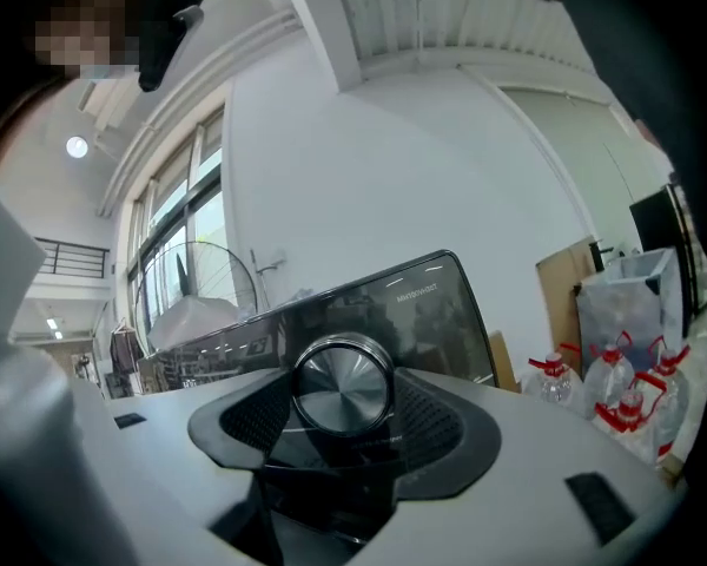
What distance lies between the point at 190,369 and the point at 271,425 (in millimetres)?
158

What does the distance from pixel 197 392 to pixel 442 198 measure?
1042 millimetres

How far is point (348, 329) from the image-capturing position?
5.14 inches

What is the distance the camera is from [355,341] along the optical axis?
0.098 m

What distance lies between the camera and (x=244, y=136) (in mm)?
1087

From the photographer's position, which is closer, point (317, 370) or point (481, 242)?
point (317, 370)

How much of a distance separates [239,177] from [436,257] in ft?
4.917

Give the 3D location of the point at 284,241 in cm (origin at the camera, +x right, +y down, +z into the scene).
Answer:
(-39.0, -23.8, 95.4)

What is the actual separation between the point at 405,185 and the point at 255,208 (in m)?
0.926

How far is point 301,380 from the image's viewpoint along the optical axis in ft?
0.316

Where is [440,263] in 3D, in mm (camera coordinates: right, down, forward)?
(62, -14, 121)

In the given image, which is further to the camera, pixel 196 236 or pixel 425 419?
pixel 196 236

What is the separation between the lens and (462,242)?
79.3 centimetres

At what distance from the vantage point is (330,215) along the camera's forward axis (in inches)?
35.99

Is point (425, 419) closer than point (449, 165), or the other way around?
point (425, 419)

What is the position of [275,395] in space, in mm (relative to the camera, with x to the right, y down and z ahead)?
(-38, 56, 75)

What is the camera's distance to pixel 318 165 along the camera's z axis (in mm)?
943

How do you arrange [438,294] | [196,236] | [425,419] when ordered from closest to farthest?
[425,419] → [438,294] → [196,236]

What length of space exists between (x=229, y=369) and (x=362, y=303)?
13.5 centimetres

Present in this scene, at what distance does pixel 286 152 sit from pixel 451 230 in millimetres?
1132

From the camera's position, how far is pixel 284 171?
3.224 ft

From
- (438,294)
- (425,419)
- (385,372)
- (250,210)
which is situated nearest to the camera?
(425,419)

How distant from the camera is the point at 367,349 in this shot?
0.096 metres
